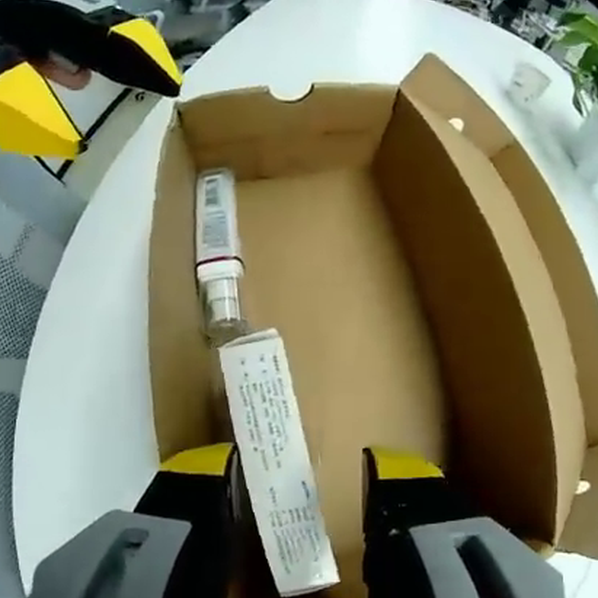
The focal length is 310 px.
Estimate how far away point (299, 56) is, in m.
0.335
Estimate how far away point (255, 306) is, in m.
0.196
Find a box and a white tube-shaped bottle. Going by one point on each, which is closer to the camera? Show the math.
Box: pixel (418, 272), depth ≈ 20.2 cm
White tube-shaped bottle: pixel (220, 268), depth ≈ 17.6 cm
Depths: 17.6 < 20.2
Closer: white tube-shaped bottle
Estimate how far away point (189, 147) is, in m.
0.184
